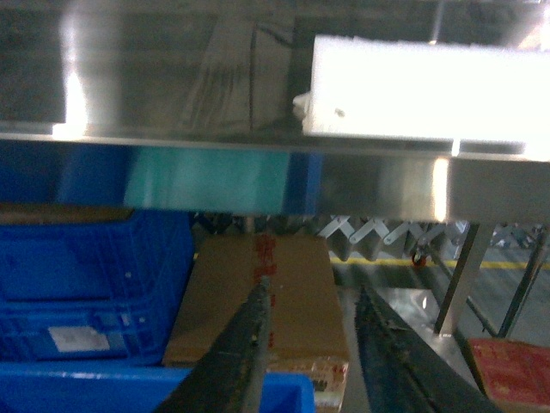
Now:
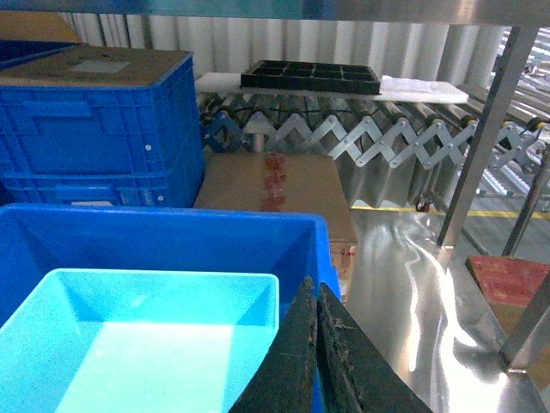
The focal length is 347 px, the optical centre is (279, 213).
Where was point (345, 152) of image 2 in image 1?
[338, 230]
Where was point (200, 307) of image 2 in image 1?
out of view
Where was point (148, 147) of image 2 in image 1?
[128, 274]
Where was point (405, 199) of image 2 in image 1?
[401, 251]
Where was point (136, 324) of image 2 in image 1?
out of view
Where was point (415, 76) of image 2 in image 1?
hidden
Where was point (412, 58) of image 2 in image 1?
hidden
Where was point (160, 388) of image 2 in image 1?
out of view
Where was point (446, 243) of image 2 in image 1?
[444, 331]
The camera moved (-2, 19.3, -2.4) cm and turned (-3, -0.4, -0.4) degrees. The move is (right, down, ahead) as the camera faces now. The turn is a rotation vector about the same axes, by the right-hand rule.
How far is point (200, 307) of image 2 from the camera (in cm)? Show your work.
In image 1: out of view, so can't triangulate
Depth ≈ 51.1 cm
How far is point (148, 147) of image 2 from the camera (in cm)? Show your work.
In image 1: (128, 274)
Lens distortion: small
Corrected for the turn = (128, 274) rotated by (3, 0.4, 0.4) degrees = (132, 254)
Disparity in y = 254 - 147 = 107 px
Pixels from centre = 254 - 213 = 41 px
Depth = (focal length · move down - pixels from centre · move ahead) / disparity = (347 · 19.3 - 41 · (-2.4)) / 107 = (6697.1 - (-98.4)) / 107 = 6795.5 / 107 = 63.5 cm
